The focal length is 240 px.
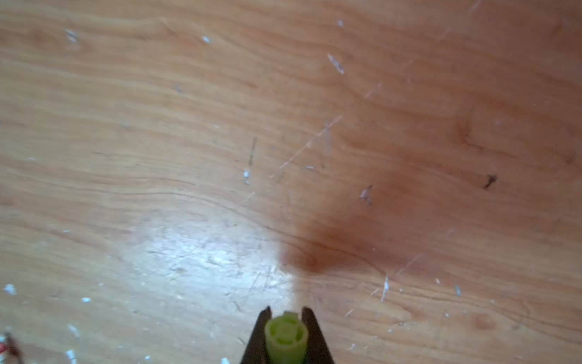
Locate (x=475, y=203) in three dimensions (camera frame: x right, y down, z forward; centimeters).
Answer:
(7.5, 0.8, 9.7)

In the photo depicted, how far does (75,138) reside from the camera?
10.9 cm

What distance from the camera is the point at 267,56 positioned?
9.2 cm

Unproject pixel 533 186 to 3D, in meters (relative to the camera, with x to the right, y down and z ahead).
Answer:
(0.094, 0.002, 0.093)

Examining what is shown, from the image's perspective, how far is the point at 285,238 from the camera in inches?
4.30

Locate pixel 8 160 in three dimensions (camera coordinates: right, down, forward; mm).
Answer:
(-142, -10, 116)

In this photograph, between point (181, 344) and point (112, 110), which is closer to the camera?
point (112, 110)

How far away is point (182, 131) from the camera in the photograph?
10.3cm

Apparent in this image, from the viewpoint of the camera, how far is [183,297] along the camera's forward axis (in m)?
0.124

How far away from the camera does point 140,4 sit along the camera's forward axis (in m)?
0.092

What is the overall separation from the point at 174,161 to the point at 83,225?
64 millimetres

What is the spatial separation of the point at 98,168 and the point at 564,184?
0.647 feet

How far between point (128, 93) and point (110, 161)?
0.105ft

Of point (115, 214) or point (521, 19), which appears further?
point (115, 214)

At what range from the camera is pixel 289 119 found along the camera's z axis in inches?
3.81

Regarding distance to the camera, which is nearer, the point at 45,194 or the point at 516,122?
the point at 516,122

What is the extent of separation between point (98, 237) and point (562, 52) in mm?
207

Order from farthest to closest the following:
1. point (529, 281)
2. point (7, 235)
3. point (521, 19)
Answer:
point (7, 235) → point (529, 281) → point (521, 19)

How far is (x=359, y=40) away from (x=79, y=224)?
0.155 metres

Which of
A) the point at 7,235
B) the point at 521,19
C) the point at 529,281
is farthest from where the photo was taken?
the point at 7,235

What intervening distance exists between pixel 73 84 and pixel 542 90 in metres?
0.185

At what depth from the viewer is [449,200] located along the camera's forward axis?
0.321ft

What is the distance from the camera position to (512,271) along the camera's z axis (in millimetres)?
102
